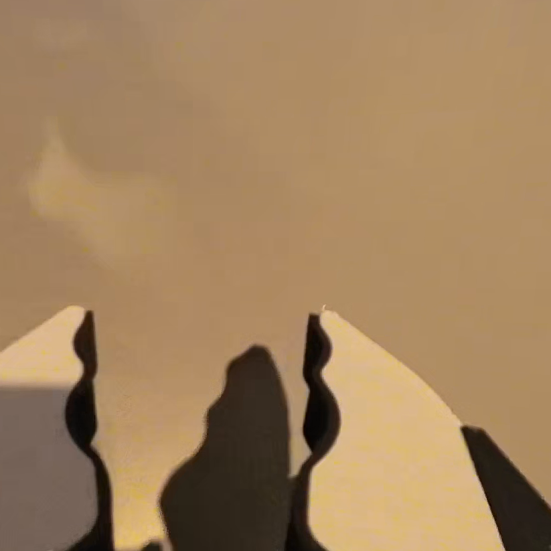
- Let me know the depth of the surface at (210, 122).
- 222 mm.
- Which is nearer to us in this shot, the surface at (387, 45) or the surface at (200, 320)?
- The surface at (200, 320) is closest.
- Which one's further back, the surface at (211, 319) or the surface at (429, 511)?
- Farther: the surface at (211, 319)
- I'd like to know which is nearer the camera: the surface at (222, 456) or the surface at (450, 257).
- The surface at (222, 456) is nearer.
